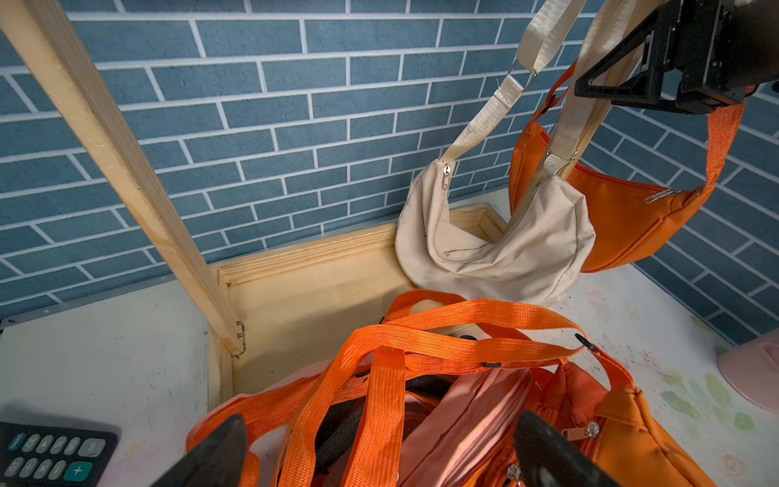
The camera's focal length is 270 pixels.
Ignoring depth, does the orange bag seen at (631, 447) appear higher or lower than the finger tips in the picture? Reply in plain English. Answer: In the picture, the orange bag seen at (631, 447) appears lower than the finger tips.
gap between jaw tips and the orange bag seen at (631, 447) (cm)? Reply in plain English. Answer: Distance is 20.2 cm.
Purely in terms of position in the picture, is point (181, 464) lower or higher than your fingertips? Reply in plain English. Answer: In the picture, point (181, 464) appears lower than the fingertips.
